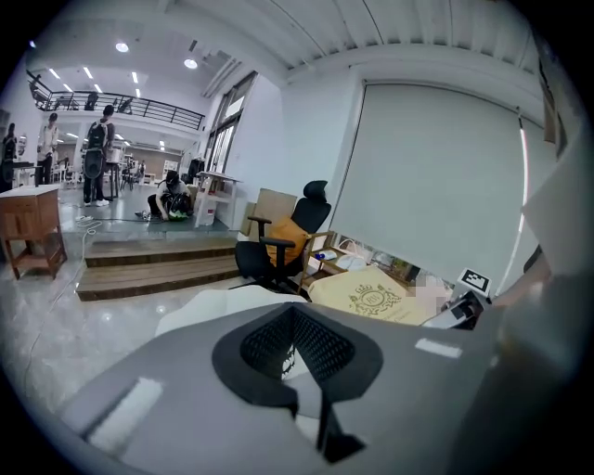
Compute the depth of the book at pixel <367, 294> in camera coordinates. (in centimetres) Digits only.
21
What's the straight distance from the surface at <201, 262> over to the surface at <296, 212> in centimetres? Digits only.
115
How far is the surface at <256, 162> from where the picture was taken in centimetres? Digits only.
192
From this vantage point, how far off is the surface at <201, 262> in centimetres? Digits only.
135
Depth ordering question: the surface at <258, 186> in front of the surface at <312, 271> relative to the camera?
no
